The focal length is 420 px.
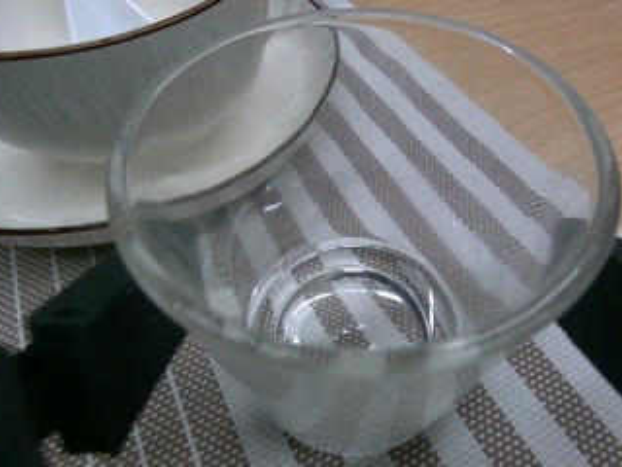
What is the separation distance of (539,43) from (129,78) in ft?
0.695

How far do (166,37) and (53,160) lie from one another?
0.093 meters

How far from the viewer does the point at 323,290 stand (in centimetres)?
12.8

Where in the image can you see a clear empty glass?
(362, 292)

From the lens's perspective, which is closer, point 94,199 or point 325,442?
point 325,442

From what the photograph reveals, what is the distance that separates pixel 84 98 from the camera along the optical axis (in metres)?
0.114

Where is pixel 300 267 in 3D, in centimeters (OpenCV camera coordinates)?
(-0.3, 1.0, 12.9)

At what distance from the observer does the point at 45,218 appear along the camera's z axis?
155 mm

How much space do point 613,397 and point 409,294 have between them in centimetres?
6.7

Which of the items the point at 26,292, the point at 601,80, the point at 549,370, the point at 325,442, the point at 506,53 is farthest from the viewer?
the point at 601,80

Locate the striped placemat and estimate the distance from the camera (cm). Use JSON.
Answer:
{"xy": [525, 409], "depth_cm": 11.7}

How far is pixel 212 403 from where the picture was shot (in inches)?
4.94

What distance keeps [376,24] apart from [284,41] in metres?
0.022

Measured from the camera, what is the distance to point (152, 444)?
120mm

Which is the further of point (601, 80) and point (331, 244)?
point (601, 80)

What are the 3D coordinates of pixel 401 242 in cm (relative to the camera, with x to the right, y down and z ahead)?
(2.7, 0.3, 12.4)

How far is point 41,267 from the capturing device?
0.518 ft

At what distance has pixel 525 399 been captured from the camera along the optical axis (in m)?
0.119

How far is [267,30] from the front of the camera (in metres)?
0.091
